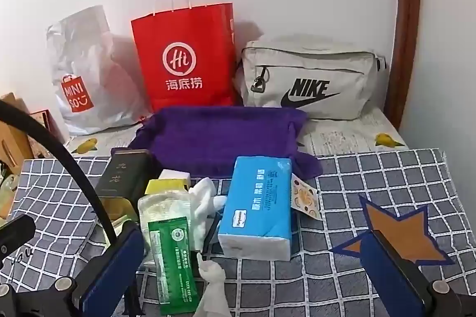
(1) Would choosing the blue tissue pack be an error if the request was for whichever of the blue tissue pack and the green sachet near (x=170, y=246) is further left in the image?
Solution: yes
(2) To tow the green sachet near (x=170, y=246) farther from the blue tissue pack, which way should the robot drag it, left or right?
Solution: left
